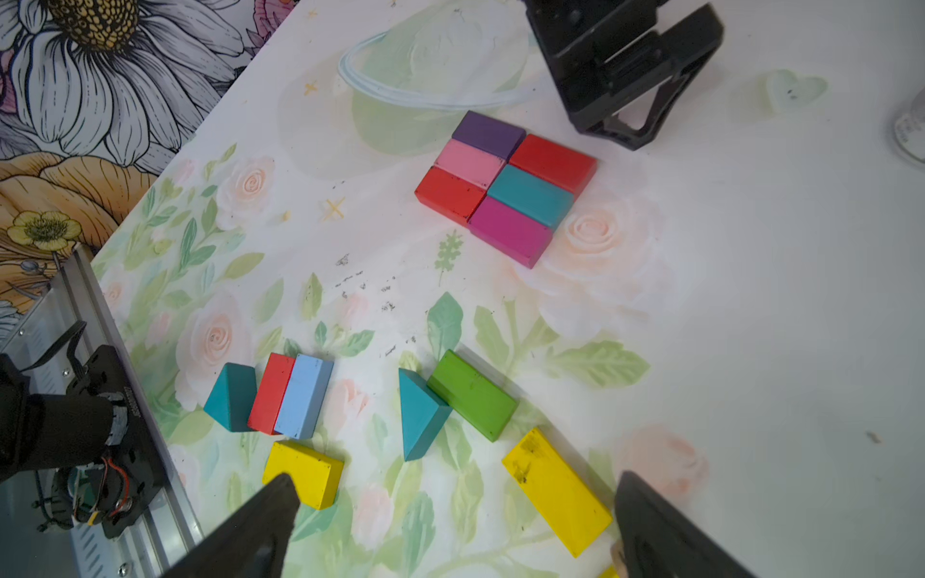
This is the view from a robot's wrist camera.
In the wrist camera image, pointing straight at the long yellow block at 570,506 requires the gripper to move down.
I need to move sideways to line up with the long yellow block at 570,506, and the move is 66mm right.
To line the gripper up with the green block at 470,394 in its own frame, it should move 10mm right and 64mm down.
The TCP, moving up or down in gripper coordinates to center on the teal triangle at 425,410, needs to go 67mm down.
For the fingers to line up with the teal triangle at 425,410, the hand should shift 20mm left.
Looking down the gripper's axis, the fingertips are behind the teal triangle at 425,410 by 98mm.
